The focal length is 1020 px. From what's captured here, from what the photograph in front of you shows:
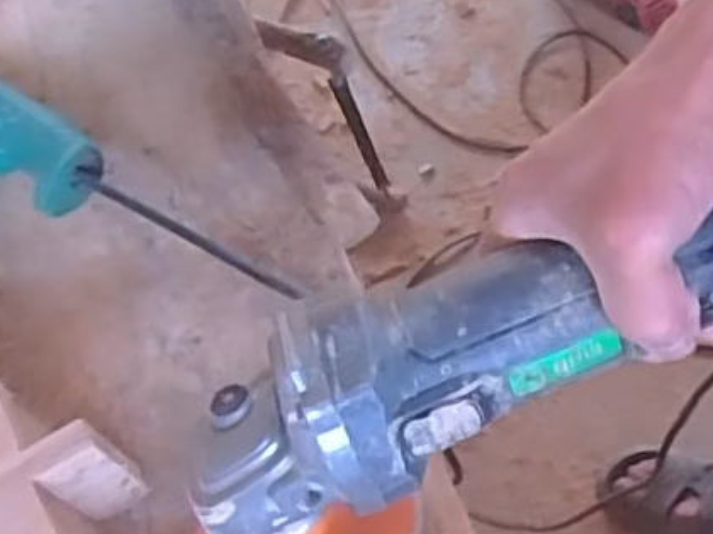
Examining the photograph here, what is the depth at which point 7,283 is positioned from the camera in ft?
2.128

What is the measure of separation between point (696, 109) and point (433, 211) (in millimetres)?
1099

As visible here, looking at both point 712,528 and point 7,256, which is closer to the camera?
point 7,256

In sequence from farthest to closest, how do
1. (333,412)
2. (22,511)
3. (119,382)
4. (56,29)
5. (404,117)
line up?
(404,117) → (56,29) → (119,382) → (22,511) → (333,412)

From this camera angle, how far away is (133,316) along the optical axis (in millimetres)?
631

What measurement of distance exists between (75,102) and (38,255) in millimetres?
112

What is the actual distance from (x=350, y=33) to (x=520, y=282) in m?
1.272

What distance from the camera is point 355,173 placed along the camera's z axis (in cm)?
145.6

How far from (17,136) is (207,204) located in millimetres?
121

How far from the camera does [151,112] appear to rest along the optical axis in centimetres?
69.9

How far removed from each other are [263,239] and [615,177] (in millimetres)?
344

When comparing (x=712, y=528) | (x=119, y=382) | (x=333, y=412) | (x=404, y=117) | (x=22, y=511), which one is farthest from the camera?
(x=404, y=117)

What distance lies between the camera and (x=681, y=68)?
13.20 inches

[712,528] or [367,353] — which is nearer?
[367,353]

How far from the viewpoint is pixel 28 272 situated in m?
0.650

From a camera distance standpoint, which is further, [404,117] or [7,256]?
[404,117]

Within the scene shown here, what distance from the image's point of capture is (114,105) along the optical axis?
69.5 centimetres

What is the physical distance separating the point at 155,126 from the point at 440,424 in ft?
1.318

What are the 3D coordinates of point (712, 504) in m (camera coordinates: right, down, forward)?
(0.407, 0.271, 1.156)

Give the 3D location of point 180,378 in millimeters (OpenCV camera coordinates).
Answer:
(-103, 65, 612)

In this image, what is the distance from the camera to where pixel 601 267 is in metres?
0.342

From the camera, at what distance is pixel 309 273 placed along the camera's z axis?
64.0 centimetres

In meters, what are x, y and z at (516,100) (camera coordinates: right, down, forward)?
(0.246, -0.255, 1.535)
